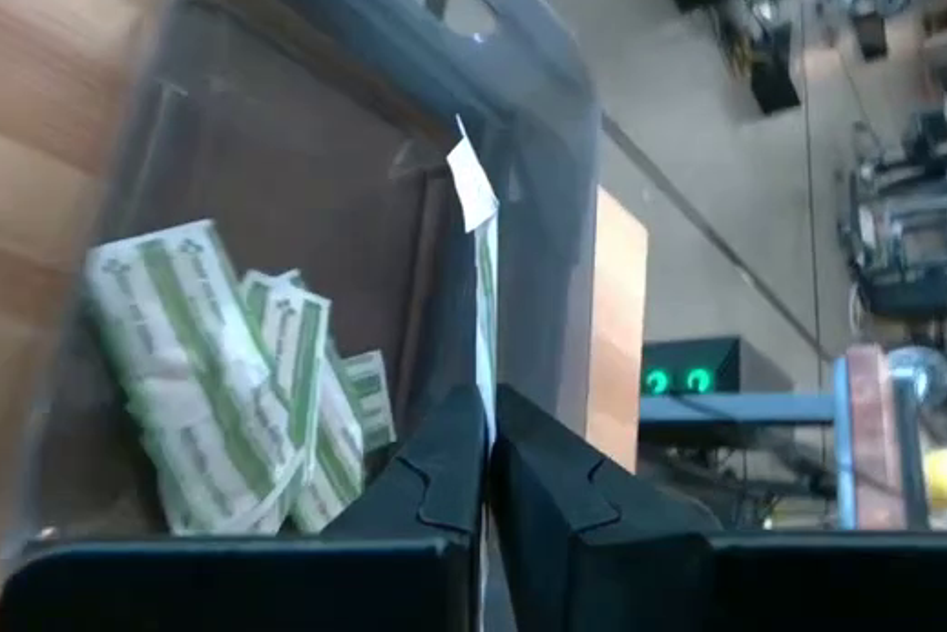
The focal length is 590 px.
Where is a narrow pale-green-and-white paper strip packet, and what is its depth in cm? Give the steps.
Pixel: (192, 358)
Edges: (129, 410), (271, 357)
Span in pixels = √((271 - 129)² + (410 - 357)²) = 152 px
True span ≈ 4.0 cm
Depth = focal length · true span / span in pixels = 590 · 4.0 / 152 = 15.5 cm
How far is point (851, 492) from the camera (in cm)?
95.8
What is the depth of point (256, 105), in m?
0.202
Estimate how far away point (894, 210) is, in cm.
447.8
